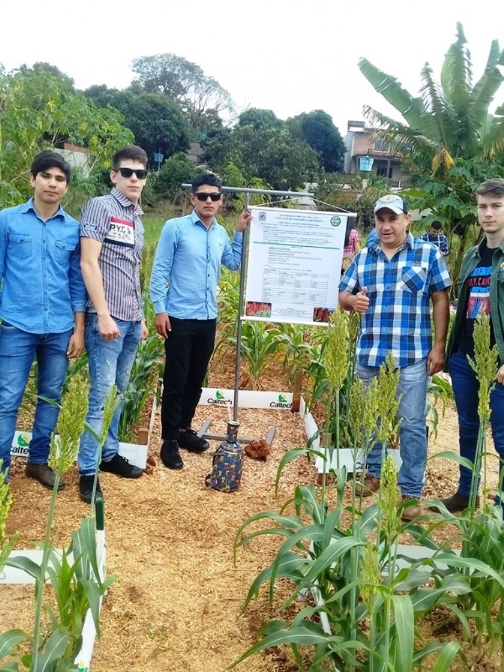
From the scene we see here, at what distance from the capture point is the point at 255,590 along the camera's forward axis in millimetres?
2104

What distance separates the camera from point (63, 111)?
616 cm

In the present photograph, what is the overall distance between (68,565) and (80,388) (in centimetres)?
99

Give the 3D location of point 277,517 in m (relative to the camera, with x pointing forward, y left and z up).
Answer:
(2.26, -0.10, -0.72)

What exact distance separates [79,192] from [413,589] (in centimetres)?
798

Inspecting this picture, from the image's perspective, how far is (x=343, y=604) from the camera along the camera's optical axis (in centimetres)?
209

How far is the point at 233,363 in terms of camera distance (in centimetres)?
612

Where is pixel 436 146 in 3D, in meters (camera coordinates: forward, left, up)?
(11.05, -3.60, 3.70)

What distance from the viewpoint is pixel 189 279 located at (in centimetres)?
374

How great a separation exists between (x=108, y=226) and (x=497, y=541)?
2417mm

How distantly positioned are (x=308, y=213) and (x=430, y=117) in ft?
26.8

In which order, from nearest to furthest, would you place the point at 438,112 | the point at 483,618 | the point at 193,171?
the point at 483,618
the point at 438,112
the point at 193,171

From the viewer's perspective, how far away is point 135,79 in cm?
5081

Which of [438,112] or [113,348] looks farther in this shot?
[438,112]

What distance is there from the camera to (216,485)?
3643 millimetres

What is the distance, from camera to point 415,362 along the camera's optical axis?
3.29 m

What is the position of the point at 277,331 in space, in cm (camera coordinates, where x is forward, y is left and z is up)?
(566, -26, 4)

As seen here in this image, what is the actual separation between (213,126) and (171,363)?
40.8 metres

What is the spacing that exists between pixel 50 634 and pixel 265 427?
3070 millimetres

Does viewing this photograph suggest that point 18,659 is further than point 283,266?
No

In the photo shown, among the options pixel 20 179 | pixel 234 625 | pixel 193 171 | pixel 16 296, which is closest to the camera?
pixel 234 625

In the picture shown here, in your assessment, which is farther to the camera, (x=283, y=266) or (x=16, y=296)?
(x=283, y=266)

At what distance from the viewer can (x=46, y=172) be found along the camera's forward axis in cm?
298
